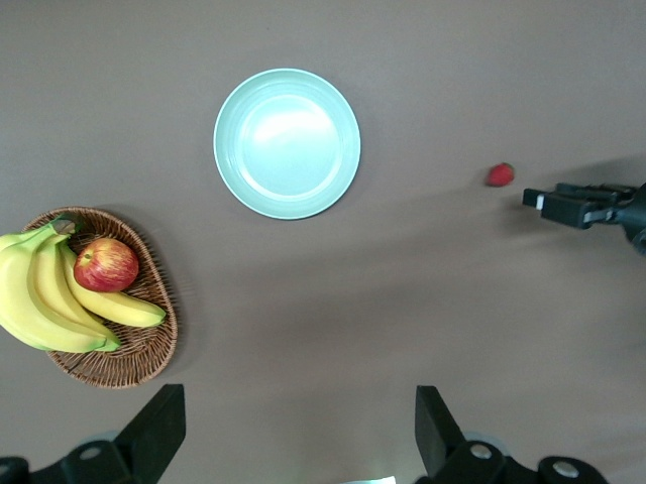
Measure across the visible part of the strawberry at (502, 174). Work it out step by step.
Physical size ≈ 3.5 cm
Edge pixels: (487, 174), (514, 174)
Size in the image = 514 − 487 = 27 px
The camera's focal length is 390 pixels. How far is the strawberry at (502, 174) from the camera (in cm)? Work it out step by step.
Distance = focal length × physical size ÷ size in the image = 390 × 3.5 ÷ 27 = 50.6 cm
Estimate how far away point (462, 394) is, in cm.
62.2
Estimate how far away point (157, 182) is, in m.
0.555
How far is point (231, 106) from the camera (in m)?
0.524
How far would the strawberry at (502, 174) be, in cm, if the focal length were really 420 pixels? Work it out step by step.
Distance = focal length × physical size ÷ size in the image = 420 × 3.5 ÷ 27 = 54.4 cm
